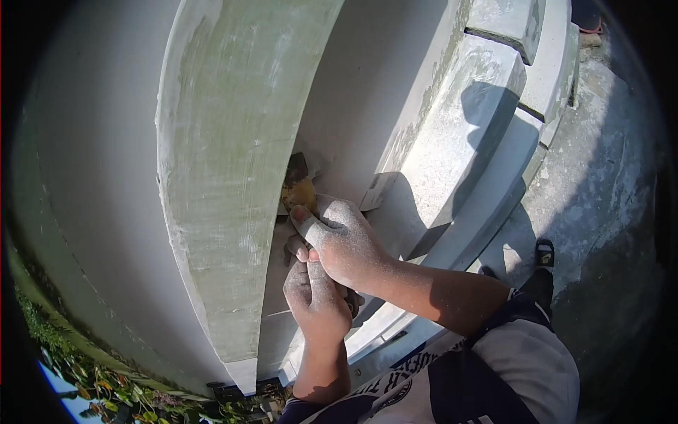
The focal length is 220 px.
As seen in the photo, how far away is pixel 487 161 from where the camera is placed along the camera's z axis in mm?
242

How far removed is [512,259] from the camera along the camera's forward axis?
35.57 inches

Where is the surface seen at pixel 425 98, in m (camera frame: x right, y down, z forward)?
(0.110, -0.147, 0.234)

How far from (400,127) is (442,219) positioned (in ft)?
0.453

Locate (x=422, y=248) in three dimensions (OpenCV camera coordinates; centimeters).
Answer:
(12.6, 5.2, 30.8)

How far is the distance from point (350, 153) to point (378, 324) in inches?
26.59

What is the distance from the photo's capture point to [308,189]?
0.220 meters

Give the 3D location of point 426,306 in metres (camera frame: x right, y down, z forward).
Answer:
(0.097, 0.104, 0.212)

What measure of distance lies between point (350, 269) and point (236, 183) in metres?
0.119

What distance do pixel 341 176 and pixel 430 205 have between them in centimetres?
12.2

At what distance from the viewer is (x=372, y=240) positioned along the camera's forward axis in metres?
0.199

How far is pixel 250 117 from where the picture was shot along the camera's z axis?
9.4 cm

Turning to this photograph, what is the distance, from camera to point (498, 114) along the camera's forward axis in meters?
0.183

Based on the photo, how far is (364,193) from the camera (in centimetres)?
30.0

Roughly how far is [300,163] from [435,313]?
8.93 inches

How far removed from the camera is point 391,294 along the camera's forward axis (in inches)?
8.01

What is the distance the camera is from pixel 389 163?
28.5cm

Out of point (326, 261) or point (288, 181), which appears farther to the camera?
point (288, 181)

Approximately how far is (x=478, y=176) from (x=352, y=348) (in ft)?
2.996
